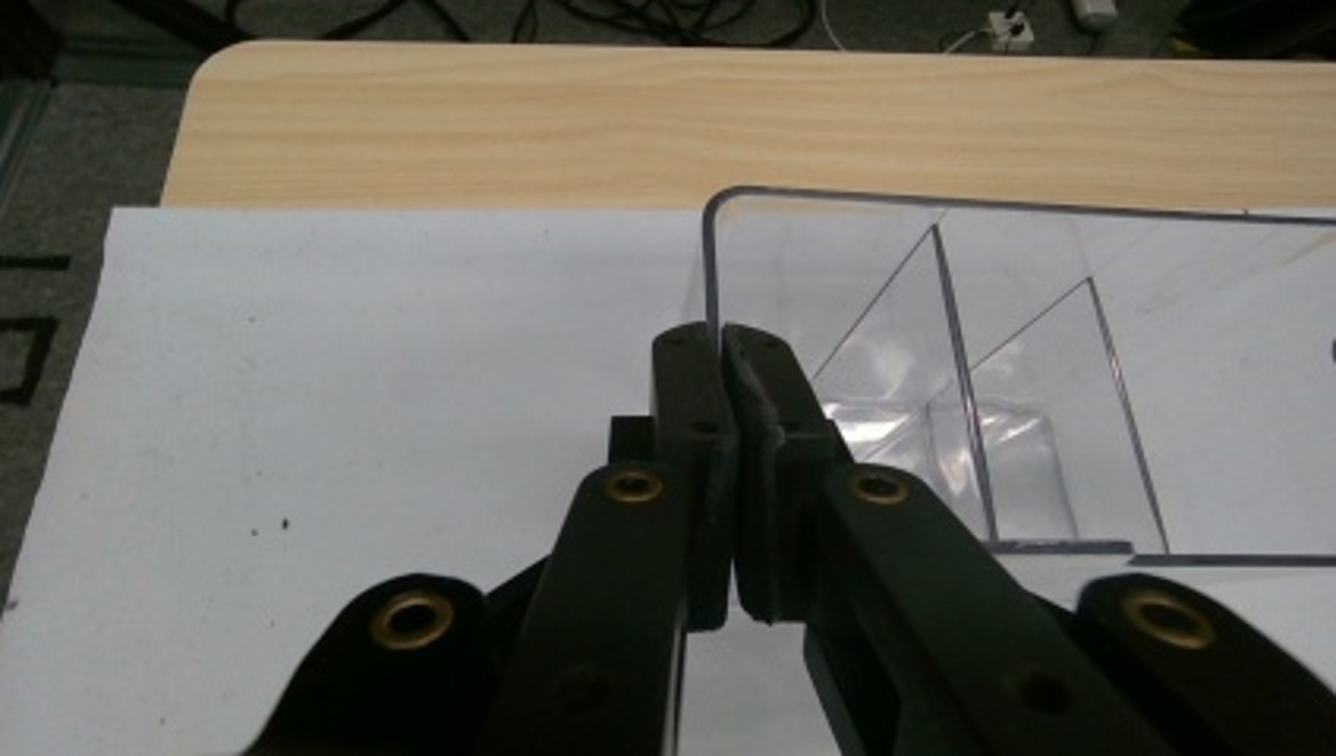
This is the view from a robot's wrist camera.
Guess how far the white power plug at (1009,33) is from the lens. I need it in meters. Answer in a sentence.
Its depth is about 1.138 metres.
